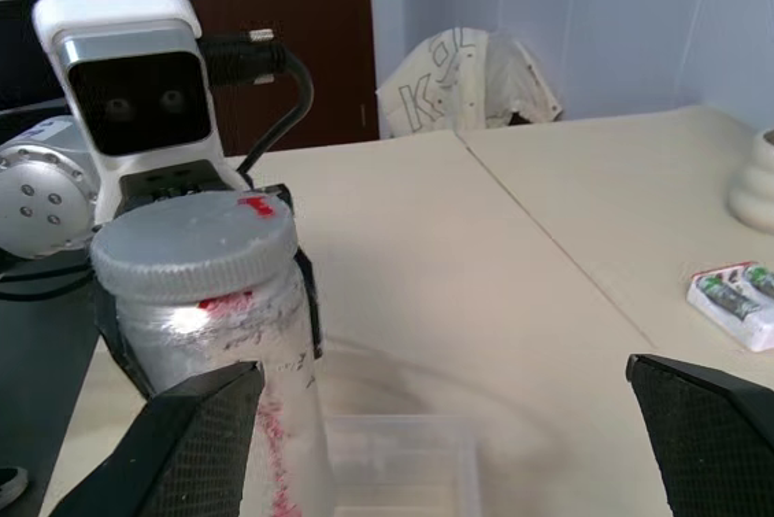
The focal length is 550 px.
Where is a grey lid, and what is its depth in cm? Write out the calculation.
Location: (191, 248)
Opposite edges: (95, 269), (293, 226)
Span in pixels = √((293 − 95)² + (269 − 226)²) = 203 px
True span ≈ 5.0 cm
Distance = focal length × true span ÷ span in pixels = 550 × 5.0 ÷ 203 = 13.5 cm
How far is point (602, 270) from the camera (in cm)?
49.0
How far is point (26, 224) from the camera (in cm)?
28.4
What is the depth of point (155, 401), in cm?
7.7
